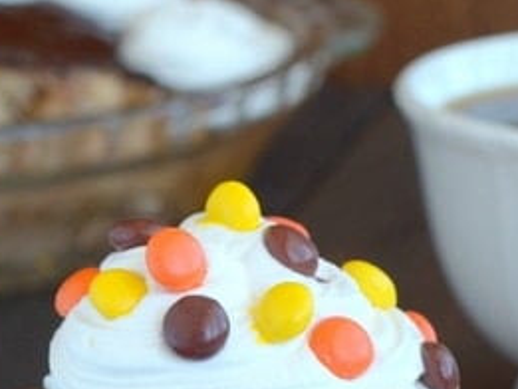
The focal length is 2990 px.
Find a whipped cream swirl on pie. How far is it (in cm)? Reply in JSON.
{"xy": [245, 344], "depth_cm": 50.4}
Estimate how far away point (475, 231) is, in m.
0.615
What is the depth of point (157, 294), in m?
0.511
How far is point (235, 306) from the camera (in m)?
0.510
